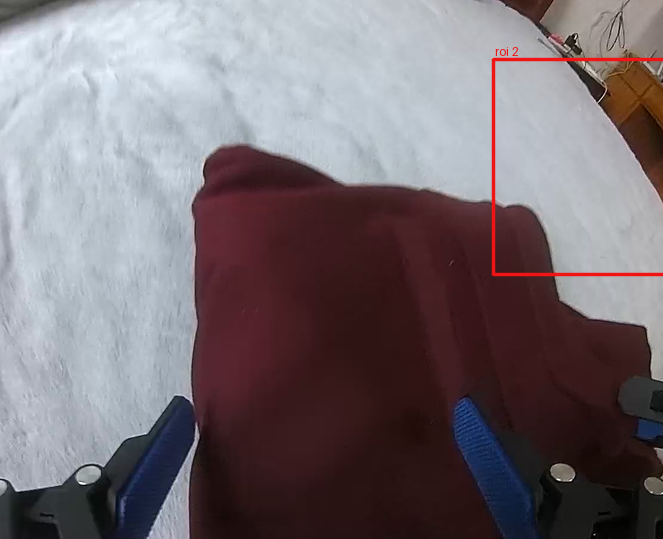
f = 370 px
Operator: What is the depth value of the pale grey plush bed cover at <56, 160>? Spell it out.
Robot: Nineteen centimetres.
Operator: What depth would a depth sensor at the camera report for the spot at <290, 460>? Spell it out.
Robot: Twelve centimetres.
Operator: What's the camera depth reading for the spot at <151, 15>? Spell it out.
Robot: Thirty-four centimetres.
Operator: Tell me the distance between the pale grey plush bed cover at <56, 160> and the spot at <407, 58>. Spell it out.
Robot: Forty-seven centimetres.
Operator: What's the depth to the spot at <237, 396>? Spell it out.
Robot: Thirteen centimetres.
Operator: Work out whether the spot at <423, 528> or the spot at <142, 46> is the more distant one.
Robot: The spot at <142, 46>.
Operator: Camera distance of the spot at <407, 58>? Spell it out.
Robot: Forty-seven centimetres.
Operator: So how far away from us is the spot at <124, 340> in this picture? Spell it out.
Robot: Fifteen centimetres.
